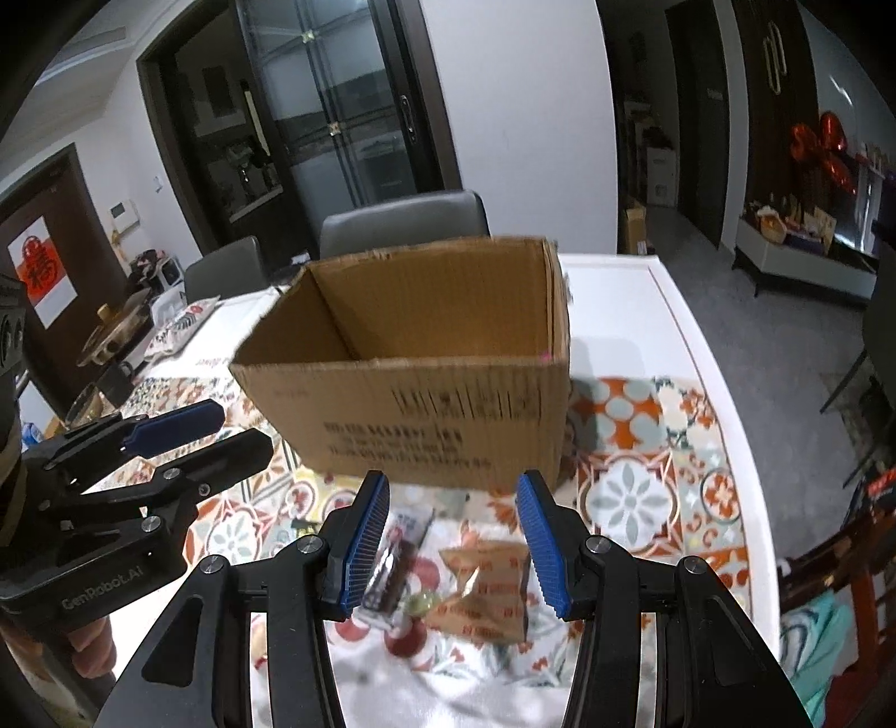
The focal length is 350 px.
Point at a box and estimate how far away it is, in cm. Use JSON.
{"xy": [421, 365], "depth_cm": 17.1}
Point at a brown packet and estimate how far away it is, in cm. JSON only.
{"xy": [486, 607], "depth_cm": 18.3}
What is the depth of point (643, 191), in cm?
257.3
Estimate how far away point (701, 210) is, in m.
2.021
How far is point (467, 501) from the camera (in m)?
0.276
